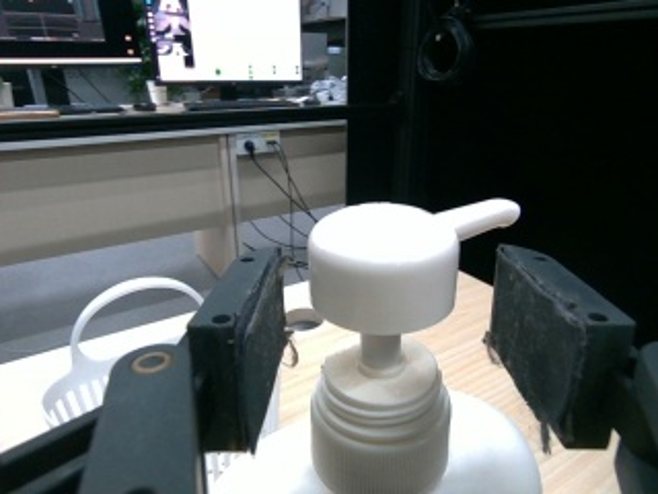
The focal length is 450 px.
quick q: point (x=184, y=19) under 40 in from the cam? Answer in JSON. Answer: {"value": false}
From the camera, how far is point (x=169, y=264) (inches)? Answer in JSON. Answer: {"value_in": 88.8}
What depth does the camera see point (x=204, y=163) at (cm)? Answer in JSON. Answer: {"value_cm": 168.5}
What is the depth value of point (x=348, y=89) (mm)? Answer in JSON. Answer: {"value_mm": 1361}
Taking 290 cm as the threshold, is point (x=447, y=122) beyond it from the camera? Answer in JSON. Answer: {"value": false}
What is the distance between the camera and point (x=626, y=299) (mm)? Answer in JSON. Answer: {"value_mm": 1043}
